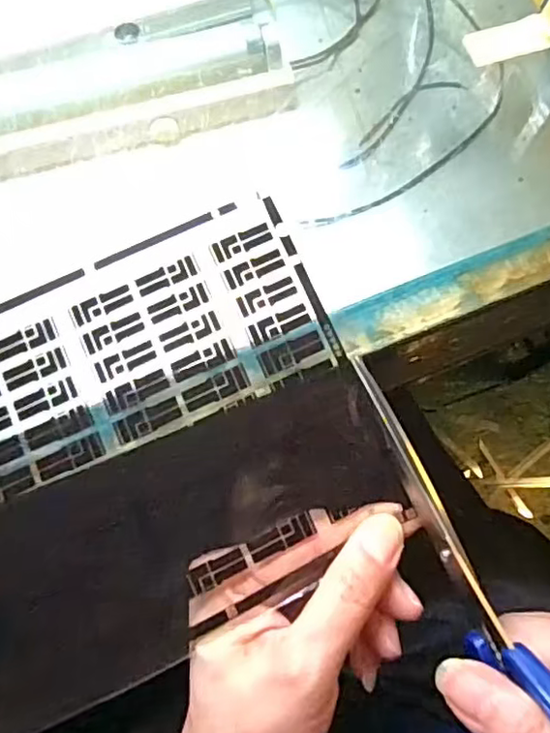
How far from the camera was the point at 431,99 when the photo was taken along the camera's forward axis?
1.518ft

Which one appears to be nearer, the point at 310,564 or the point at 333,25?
the point at 310,564

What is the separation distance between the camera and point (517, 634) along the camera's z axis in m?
0.237

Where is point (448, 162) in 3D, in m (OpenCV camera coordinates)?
(0.136, -0.159, 0.450)

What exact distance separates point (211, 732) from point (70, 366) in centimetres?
13.5

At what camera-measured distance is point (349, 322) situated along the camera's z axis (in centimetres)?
25.8

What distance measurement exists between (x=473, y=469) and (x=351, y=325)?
82.1 cm

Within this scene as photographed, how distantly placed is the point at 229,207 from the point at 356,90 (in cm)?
29.2

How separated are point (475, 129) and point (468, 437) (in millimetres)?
651

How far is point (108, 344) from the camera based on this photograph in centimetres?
24.1

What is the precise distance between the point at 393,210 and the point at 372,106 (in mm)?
98

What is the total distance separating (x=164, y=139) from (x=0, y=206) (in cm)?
12.8

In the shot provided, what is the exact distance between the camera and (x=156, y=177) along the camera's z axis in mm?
447

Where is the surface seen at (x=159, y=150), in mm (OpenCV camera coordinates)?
(-87, -164, 452)

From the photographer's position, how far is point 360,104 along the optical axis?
1.530 feet

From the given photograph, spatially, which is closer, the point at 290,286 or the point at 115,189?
the point at 290,286

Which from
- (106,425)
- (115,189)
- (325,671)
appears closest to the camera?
(325,671)

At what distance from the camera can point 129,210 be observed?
44.5 cm

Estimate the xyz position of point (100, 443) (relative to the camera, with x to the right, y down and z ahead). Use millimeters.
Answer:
(-64, 27, 241)

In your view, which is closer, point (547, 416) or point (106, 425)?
point (106, 425)

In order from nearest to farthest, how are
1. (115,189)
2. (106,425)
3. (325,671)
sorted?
(325,671)
(106,425)
(115,189)

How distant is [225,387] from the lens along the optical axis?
0.237 m

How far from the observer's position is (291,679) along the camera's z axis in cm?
21.8
